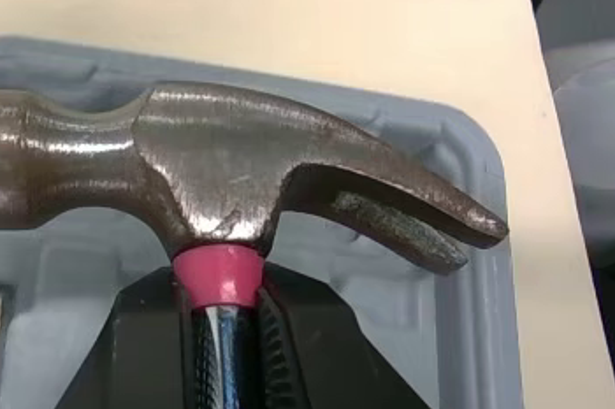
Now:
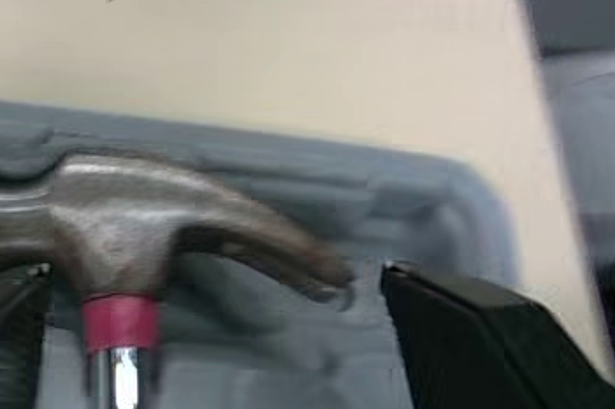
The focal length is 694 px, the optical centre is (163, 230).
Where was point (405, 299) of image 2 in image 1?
on the gripper
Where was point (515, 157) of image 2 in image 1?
[512, 108]
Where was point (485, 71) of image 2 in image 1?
[487, 32]
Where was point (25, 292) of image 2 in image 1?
on the gripper
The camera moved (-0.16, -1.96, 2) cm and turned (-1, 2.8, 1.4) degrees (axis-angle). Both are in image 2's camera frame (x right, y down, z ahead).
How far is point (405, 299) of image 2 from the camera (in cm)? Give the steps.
Match in image 1: it moves with the camera, so can't triangulate
Depth by eye ~ 10.8 cm
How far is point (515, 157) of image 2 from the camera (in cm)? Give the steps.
Match in image 1: (512, 108)
Lens distortion: small
Corrected for the turn = (512, 108) rotated by (1, -2.8, -1.4) degrees = (468, 90)
Parallax in y = 90 - 157 = -67 px
Pixels from centre = 90 - 230 = -140 px
Depth = (focal length * move down - pixels from centre * move ahead) / parallax = (694 * (-1.96) - (-140) * 2) / (-67) = (-1360.24 - (-280)) / (-67) = -1080.24 / (-67) = 16.1 cm
